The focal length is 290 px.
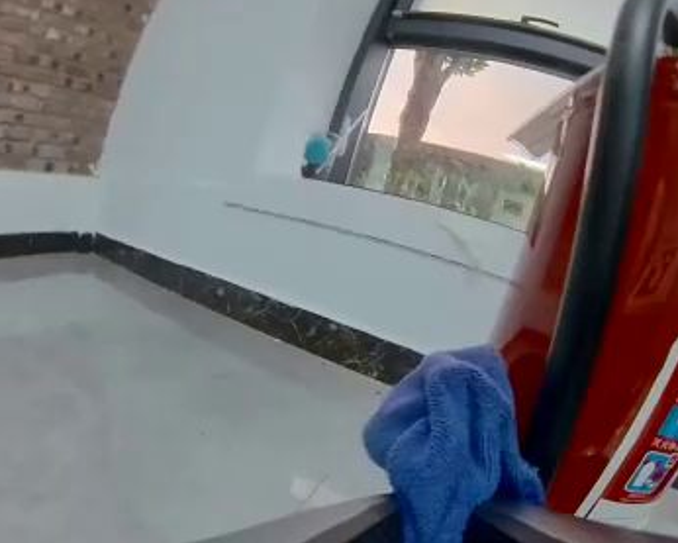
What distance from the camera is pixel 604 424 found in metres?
0.062

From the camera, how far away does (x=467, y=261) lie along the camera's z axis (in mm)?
532

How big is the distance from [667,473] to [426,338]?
0.520 metres

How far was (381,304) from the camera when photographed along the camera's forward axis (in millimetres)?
614

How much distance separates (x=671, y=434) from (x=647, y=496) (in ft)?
0.124

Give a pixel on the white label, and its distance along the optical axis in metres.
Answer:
[677, 424], 0.050 metres

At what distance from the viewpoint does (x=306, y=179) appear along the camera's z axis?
2.366 ft

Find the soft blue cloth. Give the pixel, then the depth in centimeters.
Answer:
(441,445), 7.5 centimeters

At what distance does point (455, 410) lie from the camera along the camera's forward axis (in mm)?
81

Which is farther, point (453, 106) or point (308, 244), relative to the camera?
point (453, 106)

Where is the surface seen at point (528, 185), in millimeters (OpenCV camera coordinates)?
(548, -294, 792)

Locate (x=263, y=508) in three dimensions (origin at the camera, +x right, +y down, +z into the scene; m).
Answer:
(-0.097, 0.241, 0.258)

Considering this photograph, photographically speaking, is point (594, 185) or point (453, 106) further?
point (453, 106)

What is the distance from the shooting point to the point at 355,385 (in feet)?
1.902

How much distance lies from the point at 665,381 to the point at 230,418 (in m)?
0.483

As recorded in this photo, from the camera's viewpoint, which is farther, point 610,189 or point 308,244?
point 308,244

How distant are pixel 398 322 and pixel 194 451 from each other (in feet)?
1.398

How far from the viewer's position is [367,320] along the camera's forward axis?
628mm

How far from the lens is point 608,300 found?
62 millimetres
